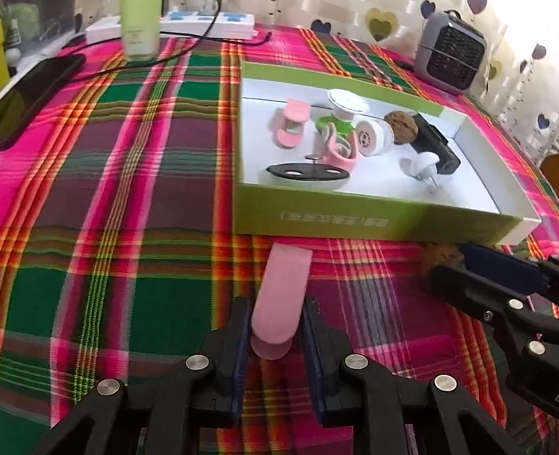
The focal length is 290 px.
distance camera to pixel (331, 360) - 8 centimetres
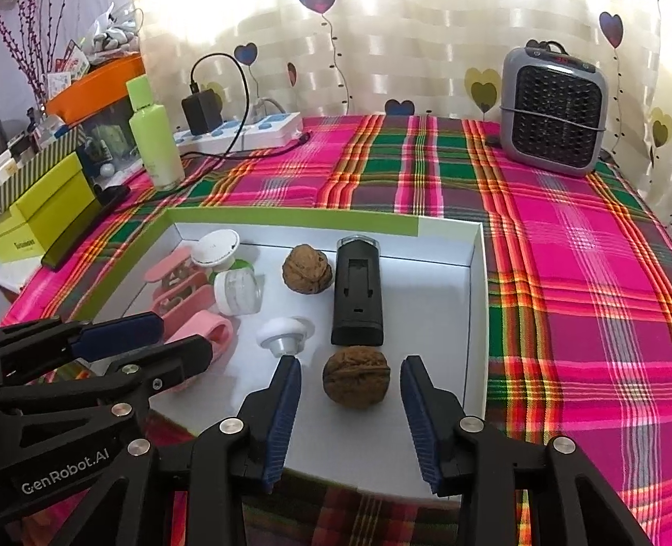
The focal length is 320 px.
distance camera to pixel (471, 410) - 11 centimetres
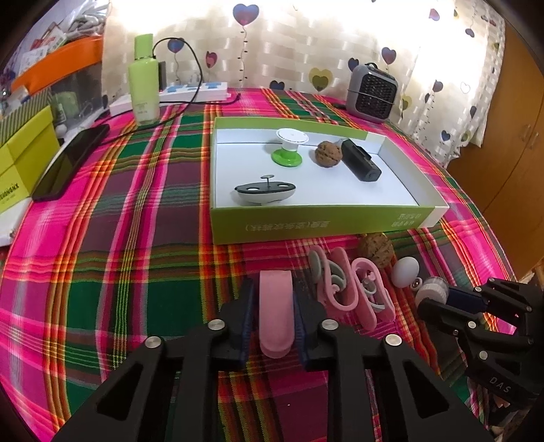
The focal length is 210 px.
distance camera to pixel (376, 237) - 14 centimetres
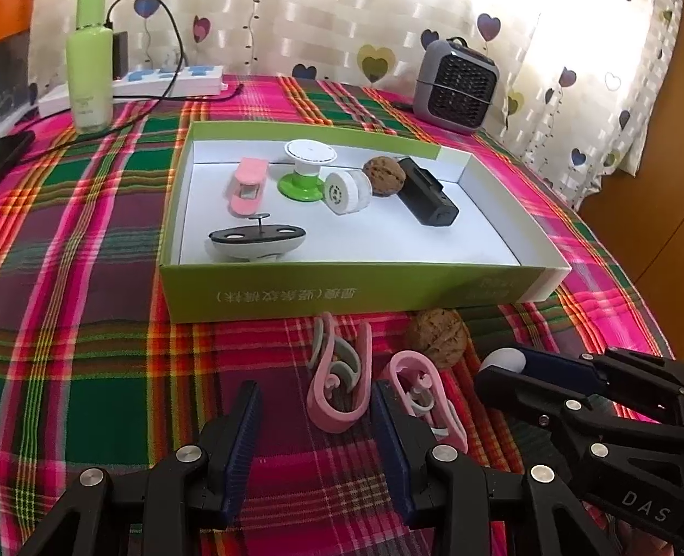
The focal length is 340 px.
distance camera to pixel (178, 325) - 13 centimetres
